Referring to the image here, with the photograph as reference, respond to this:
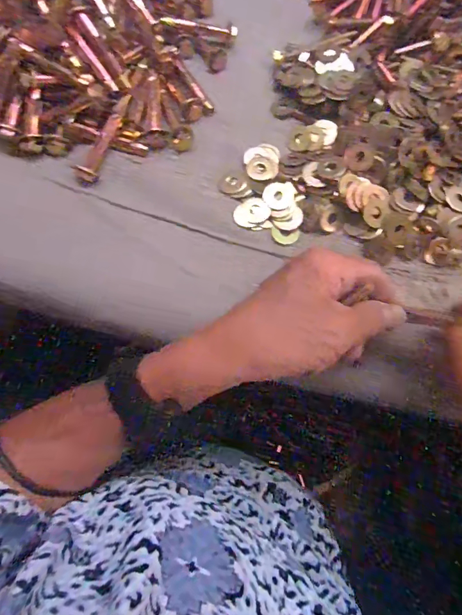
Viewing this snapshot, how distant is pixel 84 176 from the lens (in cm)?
30.2

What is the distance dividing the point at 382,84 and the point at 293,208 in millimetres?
119

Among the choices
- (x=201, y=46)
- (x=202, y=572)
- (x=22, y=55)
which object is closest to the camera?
(x=202, y=572)

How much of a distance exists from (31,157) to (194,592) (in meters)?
0.298

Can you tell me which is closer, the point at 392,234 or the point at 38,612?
the point at 38,612

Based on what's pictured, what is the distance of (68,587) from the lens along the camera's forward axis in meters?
0.212

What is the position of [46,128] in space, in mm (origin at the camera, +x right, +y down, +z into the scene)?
(-137, -137, 299)

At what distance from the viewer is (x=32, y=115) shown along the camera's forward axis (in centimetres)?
29.5

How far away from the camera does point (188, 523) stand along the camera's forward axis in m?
0.258

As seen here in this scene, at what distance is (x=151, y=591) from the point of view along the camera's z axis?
0.683 feet

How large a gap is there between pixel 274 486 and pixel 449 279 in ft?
0.698

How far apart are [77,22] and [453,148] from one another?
11.59 inches

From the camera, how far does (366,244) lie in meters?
0.284

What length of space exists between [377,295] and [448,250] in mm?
91

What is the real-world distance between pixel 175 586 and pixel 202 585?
1.5 cm

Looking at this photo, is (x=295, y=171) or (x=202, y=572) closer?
(x=202, y=572)

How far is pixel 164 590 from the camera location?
0.720ft

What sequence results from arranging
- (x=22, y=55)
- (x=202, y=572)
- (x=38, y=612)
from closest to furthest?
(x=38, y=612)
(x=202, y=572)
(x=22, y=55)

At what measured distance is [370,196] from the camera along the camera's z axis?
27.9 centimetres

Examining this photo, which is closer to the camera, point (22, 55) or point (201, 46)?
point (22, 55)

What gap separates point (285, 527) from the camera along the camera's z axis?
324 millimetres

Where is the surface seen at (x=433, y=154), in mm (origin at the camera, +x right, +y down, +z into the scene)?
(150, -116, 279)

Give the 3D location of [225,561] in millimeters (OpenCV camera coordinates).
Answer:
(-1, 137, 249)
